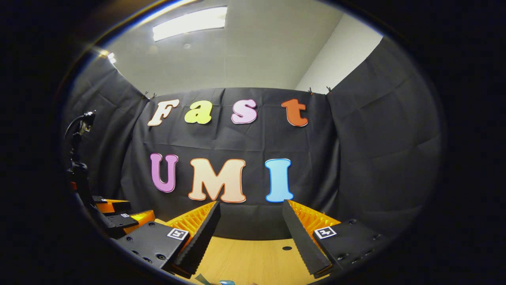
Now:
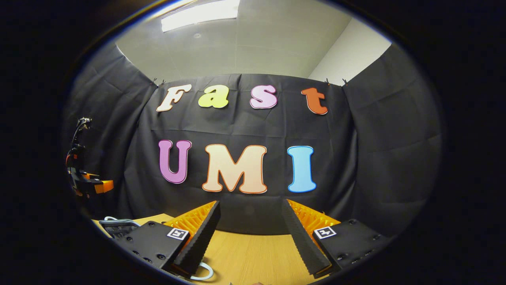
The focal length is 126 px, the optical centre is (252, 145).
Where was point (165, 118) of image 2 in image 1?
[156, 132]
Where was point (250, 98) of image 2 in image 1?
[232, 113]
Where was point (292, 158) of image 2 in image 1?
[269, 171]
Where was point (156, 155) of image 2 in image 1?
[148, 166]
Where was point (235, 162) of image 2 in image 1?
[216, 174]
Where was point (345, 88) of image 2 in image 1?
[329, 96]
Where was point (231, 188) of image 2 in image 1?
[213, 197]
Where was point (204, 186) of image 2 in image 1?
[190, 195]
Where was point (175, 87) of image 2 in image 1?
[164, 102]
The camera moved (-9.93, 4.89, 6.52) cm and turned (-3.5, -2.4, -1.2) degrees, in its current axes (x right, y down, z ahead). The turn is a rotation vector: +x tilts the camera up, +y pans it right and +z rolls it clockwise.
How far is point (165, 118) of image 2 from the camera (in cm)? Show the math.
In image 1: (156, 132)
Lens distortion: too large to triangulate
Depth ≈ 79.3 cm
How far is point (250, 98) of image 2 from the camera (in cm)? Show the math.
In image 1: (232, 113)
Lens distortion: too large to triangulate
Depth ≈ 87.2 cm
